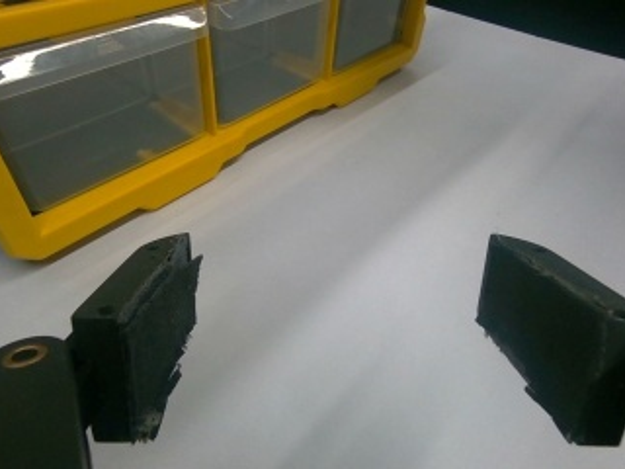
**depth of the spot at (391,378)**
19.7 centimetres

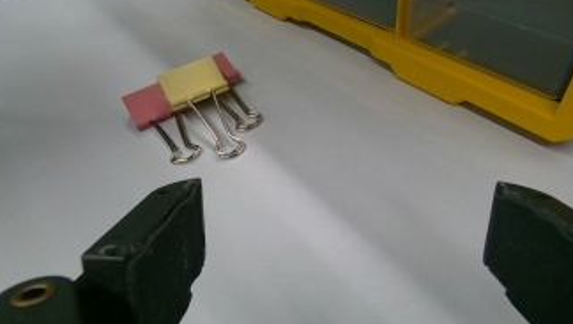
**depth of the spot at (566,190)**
19.5 centimetres

